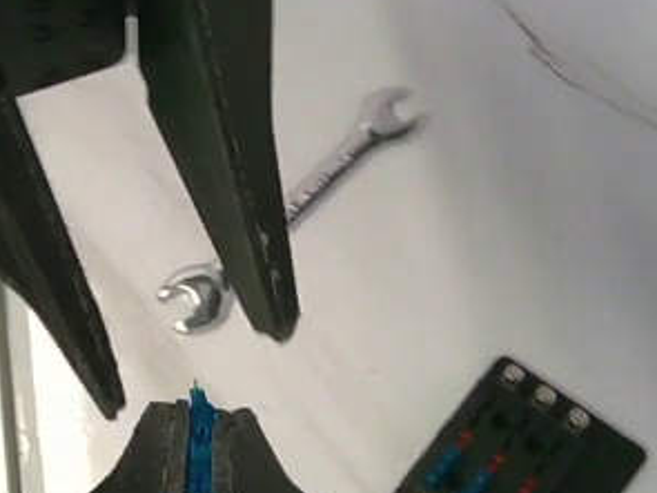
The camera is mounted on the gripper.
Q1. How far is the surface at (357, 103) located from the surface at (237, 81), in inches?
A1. About 11.5 inches.

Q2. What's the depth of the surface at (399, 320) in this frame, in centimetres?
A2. I'd say 39.5 centimetres.

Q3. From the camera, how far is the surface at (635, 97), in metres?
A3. 0.426 metres.

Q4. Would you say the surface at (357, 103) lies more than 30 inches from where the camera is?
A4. No.

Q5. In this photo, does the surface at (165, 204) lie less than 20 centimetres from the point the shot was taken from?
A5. No.

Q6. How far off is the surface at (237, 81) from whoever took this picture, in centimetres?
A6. Roughly 15.2 centimetres from the viewpoint.

